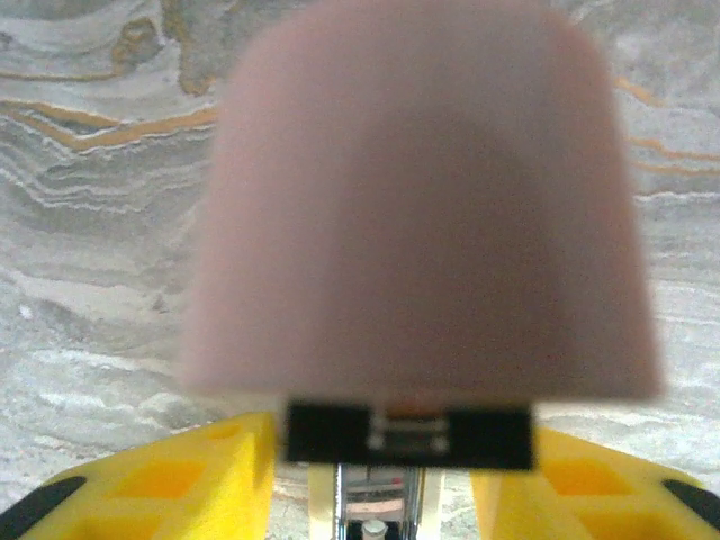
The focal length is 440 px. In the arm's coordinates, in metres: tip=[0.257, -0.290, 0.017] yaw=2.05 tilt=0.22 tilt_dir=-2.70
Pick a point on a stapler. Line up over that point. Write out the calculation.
Stapler: pixel (421, 270)
Where the gripper would land: (371, 436)
Offset right in the image ≈ 0.007 m
Offset up in the image ≈ 0.041 m
Image right, in the arm's axes = (cos(yaw), sin(yaw)) = (cos(2.05), sin(2.05)) = (-0.461, 0.887)
Image up, in the arm's axes = (-sin(yaw), cos(yaw)) = (-0.887, -0.461)
Move = offset right * image right + offset up * image up = 0.007 * (-0.461, 0.887) + 0.041 * (-0.887, -0.461) = (-0.040, -0.013) m
Target = tip + move = (0.257, -0.290) + (-0.040, -0.013) = (0.217, -0.303) m
Distance to move = sqrt((-0.040)^2 + (-0.013)^2) = 0.042 m
Lined up already (within 0.02 m)? 0.042 >= 0.02, so no
